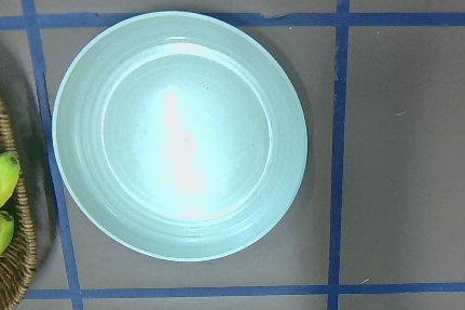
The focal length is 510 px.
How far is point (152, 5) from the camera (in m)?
0.382
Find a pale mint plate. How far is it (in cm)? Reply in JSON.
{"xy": [181, 134], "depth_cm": 41.1}
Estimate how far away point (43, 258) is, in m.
0.453
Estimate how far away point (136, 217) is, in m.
0.426
